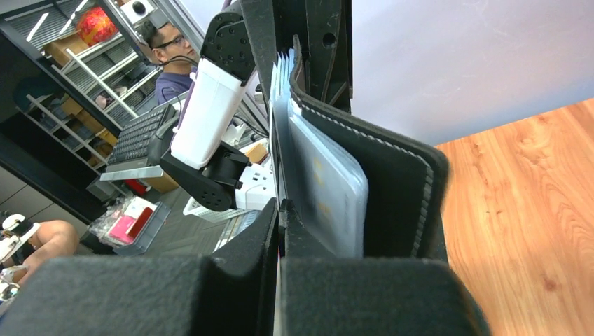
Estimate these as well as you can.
1. Could you estimate how far the point at (574, 229) is from the camera?
[A] 41 cm
[B] 70 cm
A
2. How far is the point at (203, 183) from me, looking through this camera?
[A] 20 cm
[B] 44 cm
B
3. How far is the point at (535, 104) from me, looking through this camera?
[A] 16 cm
[B] 113 cm
[C] 31 cm
[D] 59 cm
D
4. How far is the point at (96, 198) away from the point at (32, 77)?
[A] 293 cm
[B] 522 cm
[C] 164 cm
[D] 92 cm
C
5. For this image, determine the depth of the point at (166, 197).
[A] 729 cm
[B] 403 cm
B
